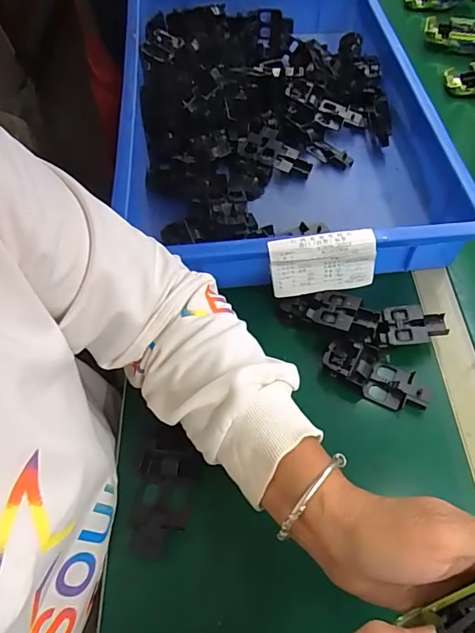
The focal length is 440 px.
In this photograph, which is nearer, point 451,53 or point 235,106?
point 235,106

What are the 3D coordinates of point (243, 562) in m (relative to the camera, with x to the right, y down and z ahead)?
(0.007, 0.197, 0.349)

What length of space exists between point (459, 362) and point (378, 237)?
149mm

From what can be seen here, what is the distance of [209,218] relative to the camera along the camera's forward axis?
494mm

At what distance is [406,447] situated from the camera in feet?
1.26

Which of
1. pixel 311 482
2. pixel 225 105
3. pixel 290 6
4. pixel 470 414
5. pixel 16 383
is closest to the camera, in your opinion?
pixel 16 383

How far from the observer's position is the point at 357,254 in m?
0.41

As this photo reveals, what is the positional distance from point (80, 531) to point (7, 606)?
0.265ft

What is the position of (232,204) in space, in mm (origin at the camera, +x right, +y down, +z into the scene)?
(-2, -122, 493)

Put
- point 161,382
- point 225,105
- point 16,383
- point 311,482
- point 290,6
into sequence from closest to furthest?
1. point 16,383
2. point 311,482
3. point 161,382
4. point 225,105
5. point 290,6

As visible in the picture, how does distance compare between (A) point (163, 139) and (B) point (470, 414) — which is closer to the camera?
(B) point (470, 414)

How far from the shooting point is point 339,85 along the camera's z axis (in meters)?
0.61

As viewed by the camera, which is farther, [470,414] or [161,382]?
[470,414]

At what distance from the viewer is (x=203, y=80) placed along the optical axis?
0.63 metres

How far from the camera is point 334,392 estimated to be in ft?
1.33

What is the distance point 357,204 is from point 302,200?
68 mm

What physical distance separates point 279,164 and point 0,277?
0.39 meters

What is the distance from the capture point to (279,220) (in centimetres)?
54.1

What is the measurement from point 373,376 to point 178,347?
7.59 inches

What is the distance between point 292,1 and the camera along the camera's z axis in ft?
2.31

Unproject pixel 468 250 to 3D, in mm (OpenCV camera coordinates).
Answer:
(272, -78, 482)

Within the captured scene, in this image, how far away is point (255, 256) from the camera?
41.0 centimetres

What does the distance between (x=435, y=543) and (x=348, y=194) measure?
435 mm
